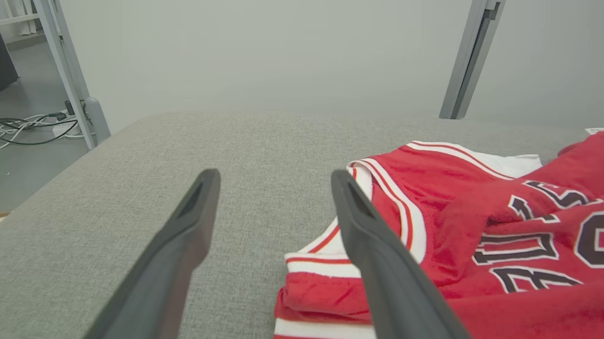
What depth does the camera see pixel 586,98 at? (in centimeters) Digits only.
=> 66.3
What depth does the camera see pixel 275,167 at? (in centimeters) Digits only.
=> 30.9
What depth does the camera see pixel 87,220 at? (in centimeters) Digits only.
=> 24.6
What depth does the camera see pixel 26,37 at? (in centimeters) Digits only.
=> 236.6
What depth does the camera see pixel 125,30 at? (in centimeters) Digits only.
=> 67.7
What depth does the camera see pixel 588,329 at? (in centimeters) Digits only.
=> 16.7
